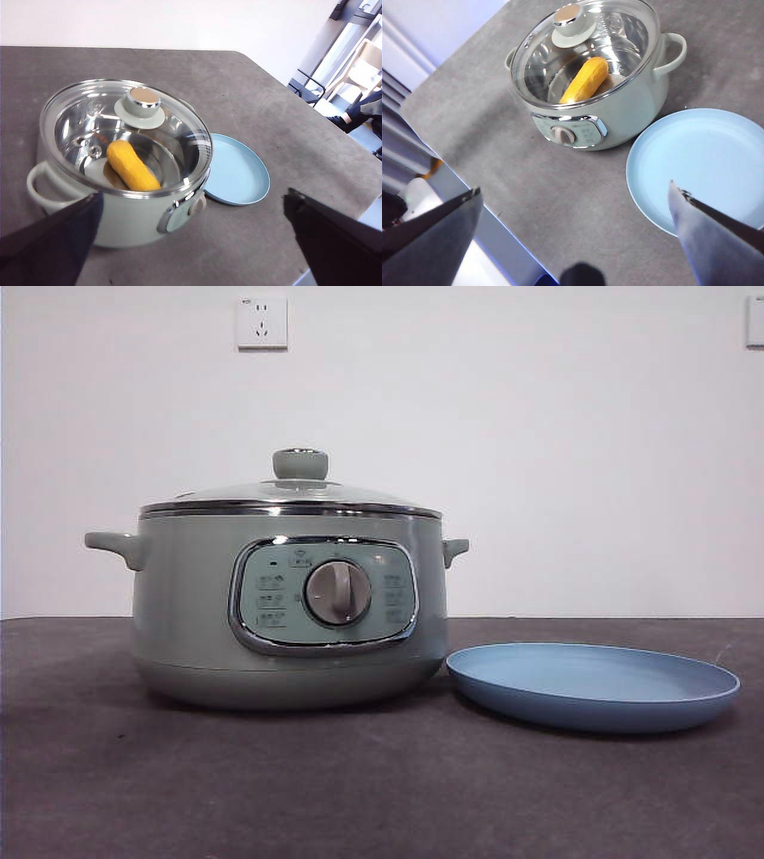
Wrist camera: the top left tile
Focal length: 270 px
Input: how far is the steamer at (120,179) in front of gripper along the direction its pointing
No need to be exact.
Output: 27 cm
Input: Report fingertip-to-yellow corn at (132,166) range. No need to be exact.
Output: 29 cm
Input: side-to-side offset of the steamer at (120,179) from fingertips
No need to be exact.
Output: 12 cm left
